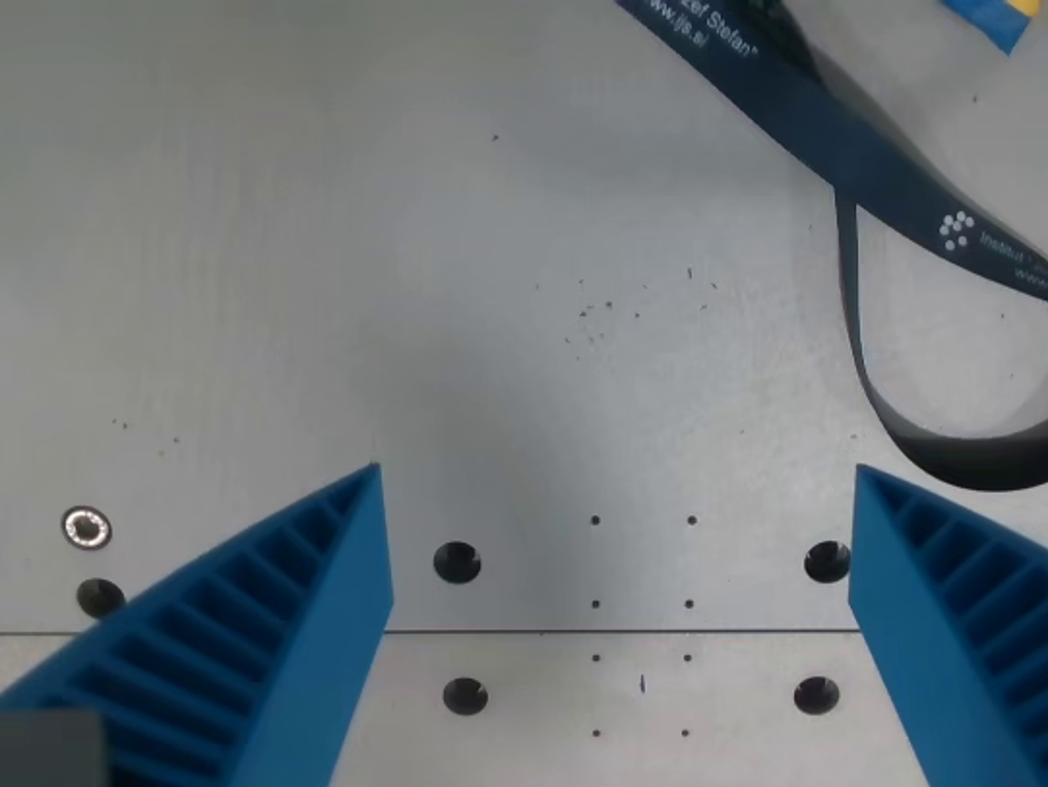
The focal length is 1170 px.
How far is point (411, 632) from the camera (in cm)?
45.8
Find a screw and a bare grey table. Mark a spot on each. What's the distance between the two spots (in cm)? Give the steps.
Screw: at (86, 526), depth ≈ 43.5 cm
Bare grey table: at (291, 291), depth ≈ 39.8 cm
Offset in the image plane ≈ 11.8 cm
Depth offset = 43.5 - 39.8 = 3.7 cm
Total distance = √(offset in the image plane² + depth offset²) = √(11.8² + 3.7²) = 12.4 cm
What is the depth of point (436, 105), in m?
0.373
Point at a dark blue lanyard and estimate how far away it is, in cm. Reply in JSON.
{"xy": [907, 190], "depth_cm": 37.1}
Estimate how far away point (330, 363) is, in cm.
41.0
